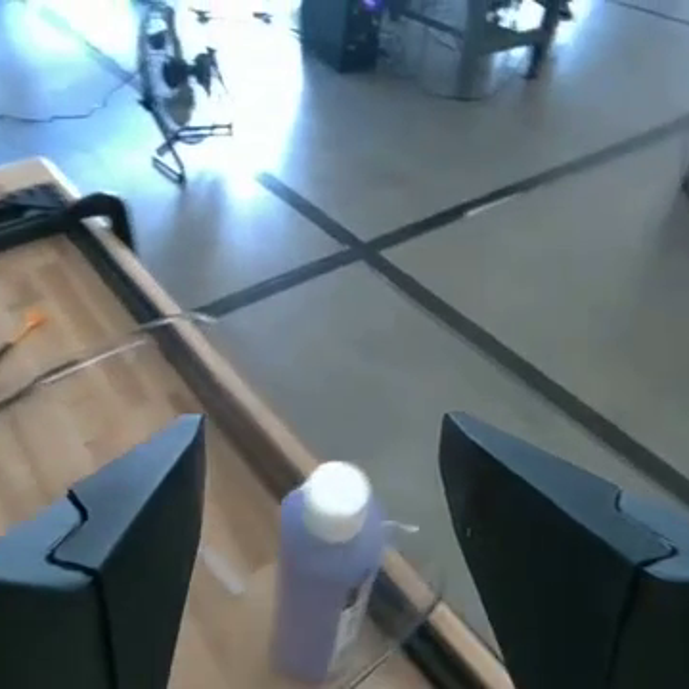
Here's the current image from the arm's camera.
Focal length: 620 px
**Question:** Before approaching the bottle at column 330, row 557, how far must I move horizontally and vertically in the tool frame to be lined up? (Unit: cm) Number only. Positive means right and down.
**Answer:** 1.3, 12.8

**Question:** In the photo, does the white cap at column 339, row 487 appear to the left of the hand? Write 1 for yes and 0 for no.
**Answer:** 0

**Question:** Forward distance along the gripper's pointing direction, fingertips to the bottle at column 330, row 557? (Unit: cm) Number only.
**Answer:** 12.3

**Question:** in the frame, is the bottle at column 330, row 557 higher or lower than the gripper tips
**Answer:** lower

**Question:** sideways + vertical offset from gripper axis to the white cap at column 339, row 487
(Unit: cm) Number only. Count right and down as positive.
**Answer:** 1.7, 9.9

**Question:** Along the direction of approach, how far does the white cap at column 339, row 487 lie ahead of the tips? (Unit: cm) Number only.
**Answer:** 13.3

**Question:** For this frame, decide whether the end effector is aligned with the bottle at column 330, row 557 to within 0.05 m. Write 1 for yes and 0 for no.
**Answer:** 0

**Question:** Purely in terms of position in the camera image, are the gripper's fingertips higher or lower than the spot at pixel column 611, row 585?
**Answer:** higher

